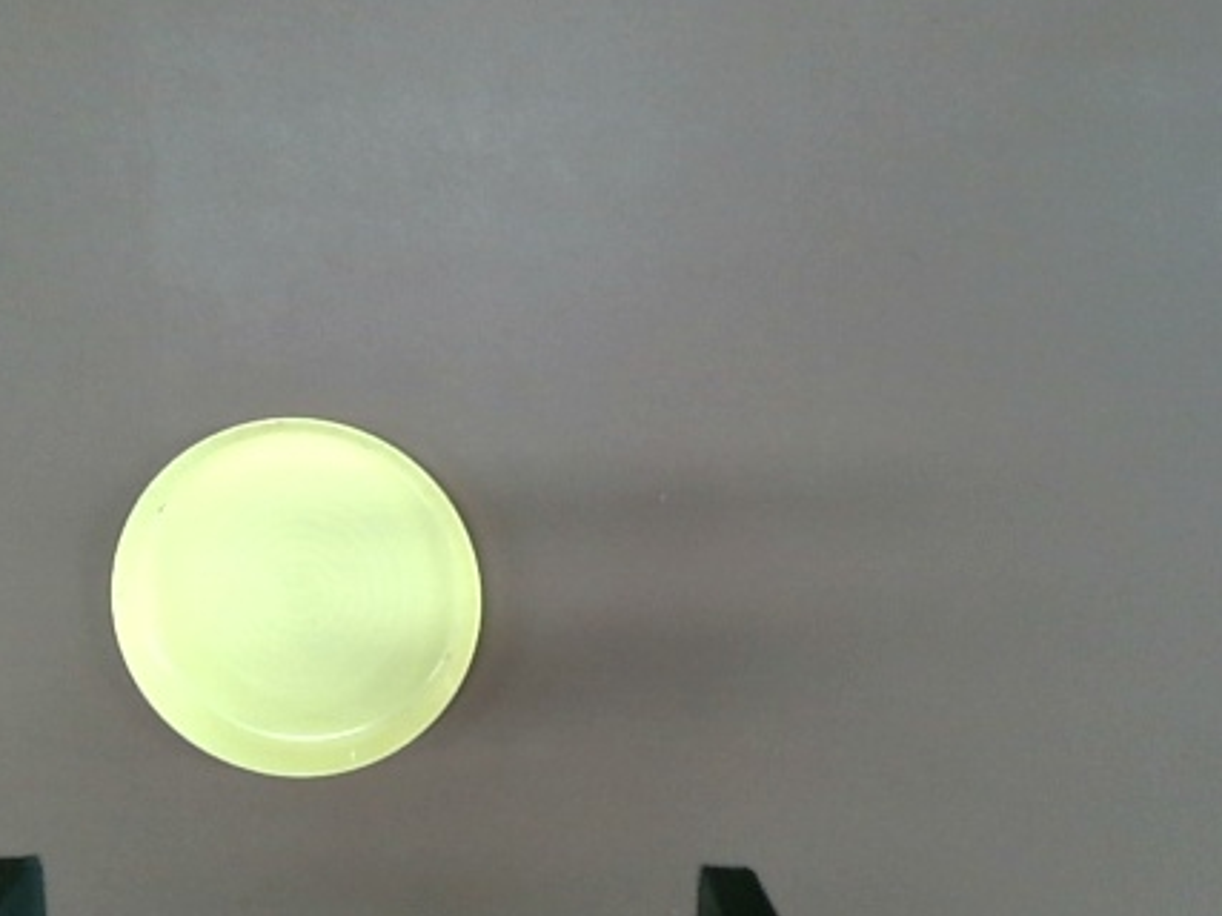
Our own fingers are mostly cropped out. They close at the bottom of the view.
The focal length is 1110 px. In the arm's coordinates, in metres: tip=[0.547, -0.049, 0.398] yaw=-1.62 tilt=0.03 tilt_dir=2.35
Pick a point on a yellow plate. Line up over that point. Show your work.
Yellow plate: at (296, 568)
Where the gripper would land: (440, 496)
Gap right in the picture ≈ -0.075 m
Gap up in the picture ≈ -0.038 m
Picture right, in the arm's axes = (cos(yaw), sin(yaw)) = (cos(-1.62), sin(-1.62)) = (-0.049, -0.999)
Picture up, in the arm's axes = (-sin(yaw), cos(yaw)) = (0.999, -0.049)
Move = gap right × picture right + gap up × picture up = -0.075 × (-0.049, -0.999) + (-0.038) × (0.999, -0.049) = (-0.034, 0.077) m
Goal = tip + move = (0.547, -0.049) + (-0.034, 0.077) = (0.513, 0.028) m
Length of the move = √((-0.034)² + 0.077²) = 0.084 m
Lined up before the move (within 0.02 m)? 0.084 ≥ 0.02, so no
